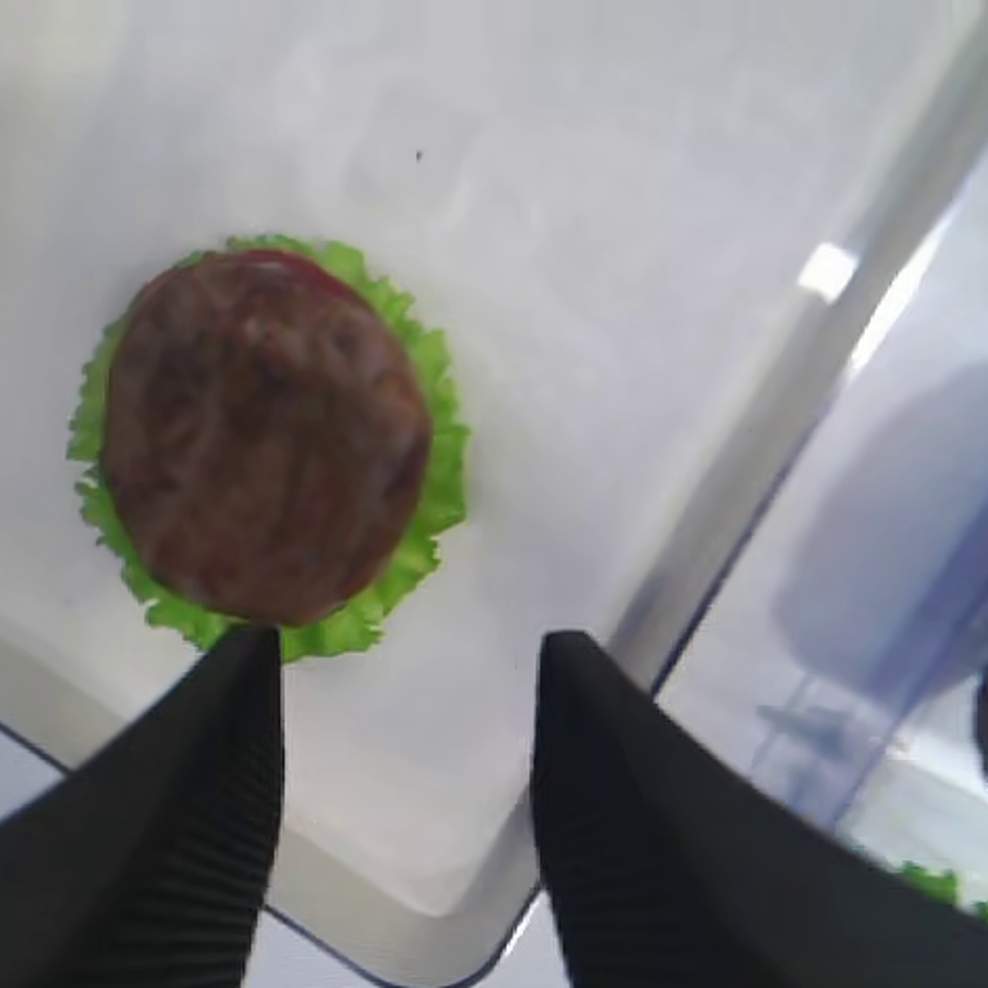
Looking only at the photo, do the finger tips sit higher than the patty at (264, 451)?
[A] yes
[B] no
[B] no
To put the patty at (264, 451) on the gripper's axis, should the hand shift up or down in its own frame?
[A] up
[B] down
[B] down
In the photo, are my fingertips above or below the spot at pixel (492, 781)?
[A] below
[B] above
[B] above
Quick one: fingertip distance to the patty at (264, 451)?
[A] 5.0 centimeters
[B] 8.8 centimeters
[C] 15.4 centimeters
[C] 15.4 centimeters
